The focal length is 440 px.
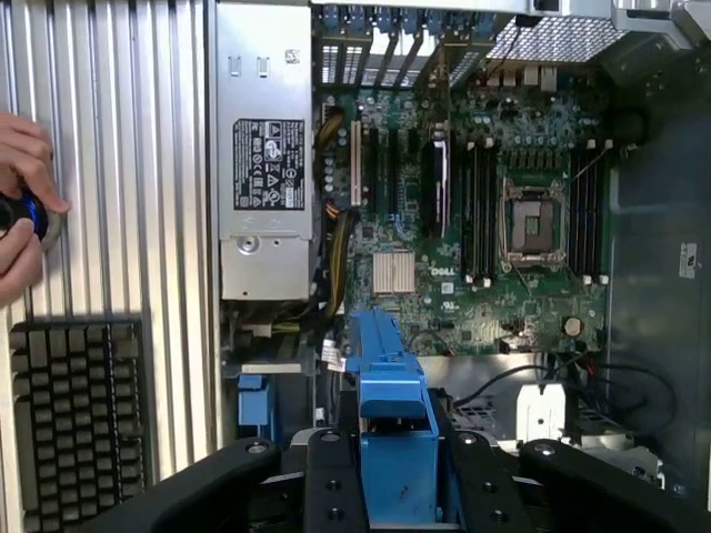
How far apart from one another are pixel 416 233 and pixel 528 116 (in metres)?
0.179

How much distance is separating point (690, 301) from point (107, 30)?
0.628 m

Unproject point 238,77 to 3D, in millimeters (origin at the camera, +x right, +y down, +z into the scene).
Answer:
(-82, -137, 305)

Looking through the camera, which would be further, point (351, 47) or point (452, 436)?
point (351, 47)

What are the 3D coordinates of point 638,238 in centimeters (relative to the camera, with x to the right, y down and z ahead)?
(29.5, -3.5, 45.0)

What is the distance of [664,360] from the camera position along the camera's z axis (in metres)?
0.413

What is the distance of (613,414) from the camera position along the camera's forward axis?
487 mm

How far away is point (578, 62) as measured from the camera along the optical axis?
1.419ft

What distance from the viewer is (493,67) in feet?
1.453

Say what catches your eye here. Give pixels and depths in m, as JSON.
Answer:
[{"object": "black keyboard", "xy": [78, 422], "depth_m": 0.444}]

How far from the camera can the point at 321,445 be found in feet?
0.338

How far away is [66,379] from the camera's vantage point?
445 millimetres

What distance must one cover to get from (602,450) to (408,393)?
40.3 cm

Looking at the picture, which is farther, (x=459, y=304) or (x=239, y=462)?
(x=459, y=304)

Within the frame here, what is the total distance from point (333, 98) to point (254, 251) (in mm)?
224

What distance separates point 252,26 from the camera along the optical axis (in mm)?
304

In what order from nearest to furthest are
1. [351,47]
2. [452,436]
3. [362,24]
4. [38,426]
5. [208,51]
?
[452,436] < [208,51] < [362,24] < [351,47] < [38,426]

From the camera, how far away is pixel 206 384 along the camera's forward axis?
49.2cm
